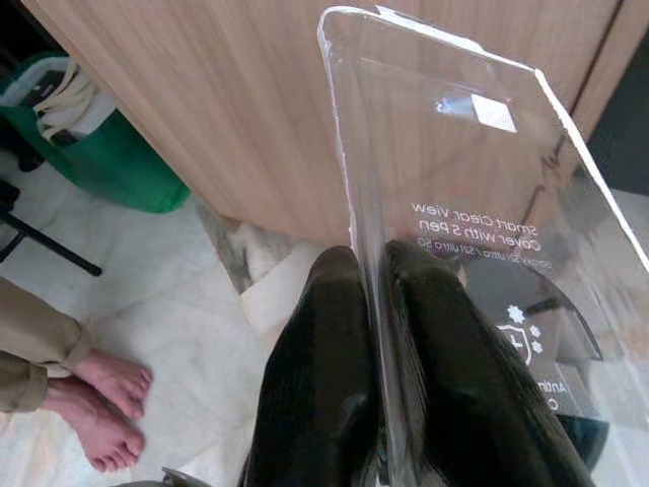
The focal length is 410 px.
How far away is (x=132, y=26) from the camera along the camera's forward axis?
0.38 metres

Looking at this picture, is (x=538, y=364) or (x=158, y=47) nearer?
(x=538, y=364)

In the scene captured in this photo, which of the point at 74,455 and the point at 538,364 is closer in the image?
the point at 538,364

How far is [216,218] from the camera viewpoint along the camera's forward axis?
95.2cm

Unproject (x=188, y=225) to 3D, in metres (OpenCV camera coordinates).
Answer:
(-0.322, -0.034, 0.963)

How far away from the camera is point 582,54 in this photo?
218mm

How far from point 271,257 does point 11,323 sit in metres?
0.45

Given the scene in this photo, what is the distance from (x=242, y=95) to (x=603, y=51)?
30.6cm

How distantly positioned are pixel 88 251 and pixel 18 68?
458mm

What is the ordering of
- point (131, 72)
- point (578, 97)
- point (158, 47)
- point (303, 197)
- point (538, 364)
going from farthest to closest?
point (303, 197), point (131, 72), point (158, 47), point (578, 97), point (538, 364)

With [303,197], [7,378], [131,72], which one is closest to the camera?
[131,72]

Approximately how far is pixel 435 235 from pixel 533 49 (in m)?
0.17

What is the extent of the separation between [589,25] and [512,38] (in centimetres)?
3.5

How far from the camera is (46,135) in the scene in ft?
2.80

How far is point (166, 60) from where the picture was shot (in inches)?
16.05

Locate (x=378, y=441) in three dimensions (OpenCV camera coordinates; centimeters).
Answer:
(0.8, 3.2, 6.5)

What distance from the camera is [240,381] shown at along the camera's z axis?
30.42 inches

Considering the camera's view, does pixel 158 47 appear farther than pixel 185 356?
No

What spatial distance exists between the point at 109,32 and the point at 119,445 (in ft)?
2.30

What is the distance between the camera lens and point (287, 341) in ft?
0.21

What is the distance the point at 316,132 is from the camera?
41.4cm

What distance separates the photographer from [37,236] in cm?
85.6

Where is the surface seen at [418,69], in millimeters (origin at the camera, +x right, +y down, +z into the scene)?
(36, -65, 157)
